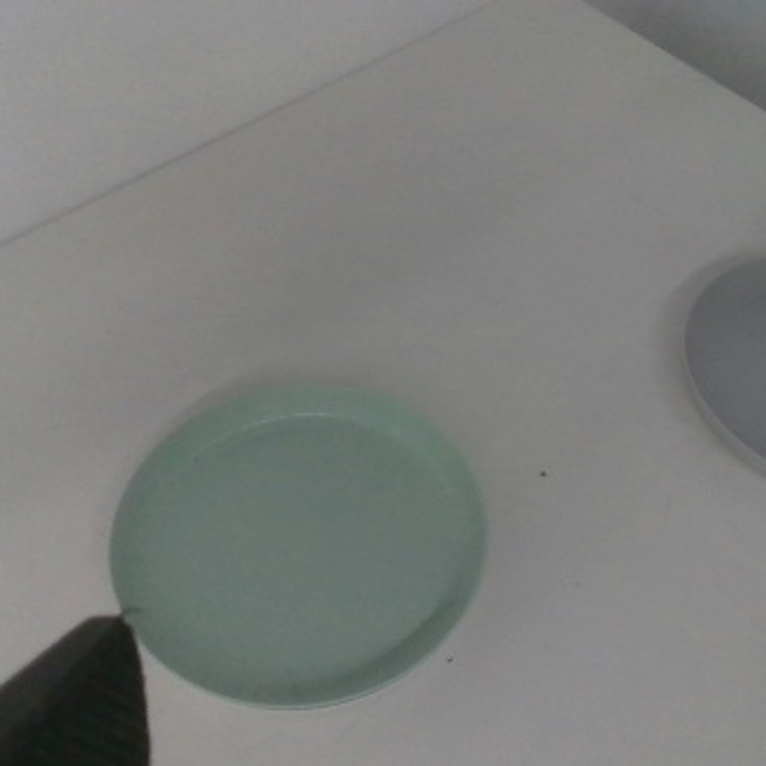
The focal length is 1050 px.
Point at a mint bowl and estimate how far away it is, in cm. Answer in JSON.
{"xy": [305, 542], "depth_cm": 54.6}
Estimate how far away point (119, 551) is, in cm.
52.8
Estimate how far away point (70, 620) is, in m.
0.516
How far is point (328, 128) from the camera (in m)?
0.755
